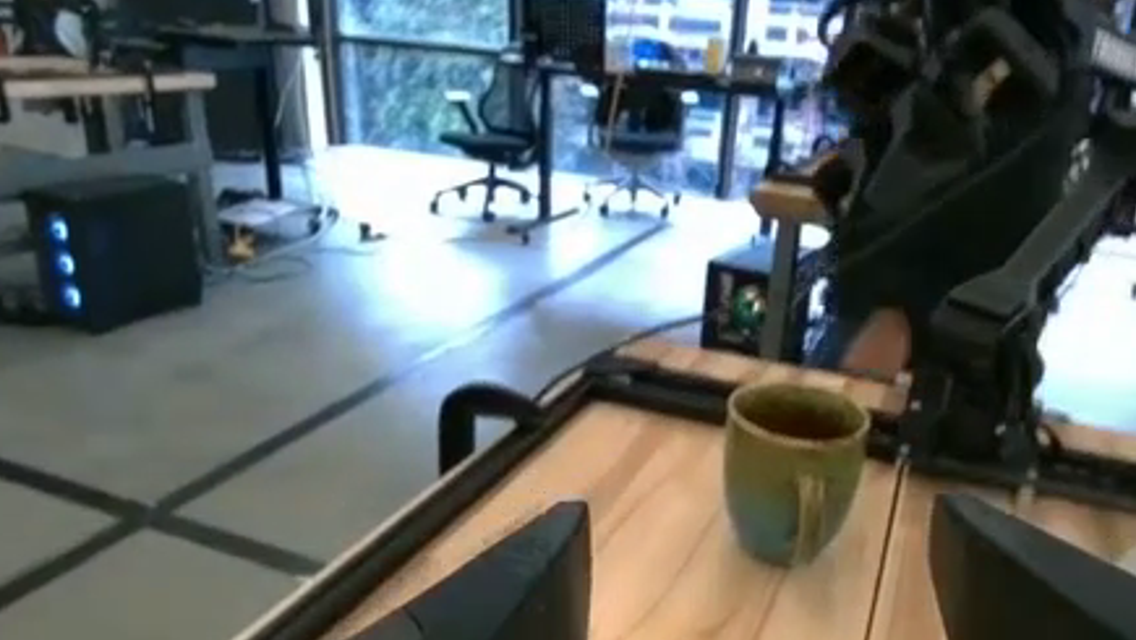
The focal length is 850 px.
Q: Please work out how wide the olive mug at (789, 463) is. [cm]
A: ~9.3 cm.
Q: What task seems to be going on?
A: A gripper reaching for a mug.
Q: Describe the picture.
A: A green and blue mug stands on a wooden table between two dark gripper jaws, with black robotic equipment nearby and desks, chairs and computers in a bright room behind.
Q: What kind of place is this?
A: An office or robotics workspace.
Q: i need the depth for the olive mug at (789, 463)
[cm]
A: ~55.4 cm.
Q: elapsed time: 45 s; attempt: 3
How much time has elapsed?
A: 45 seconds have elapsed.
Q: What's your best estimate of how long the olive mug at (789, 463) is? [cm]
A: ~13.4 cm.
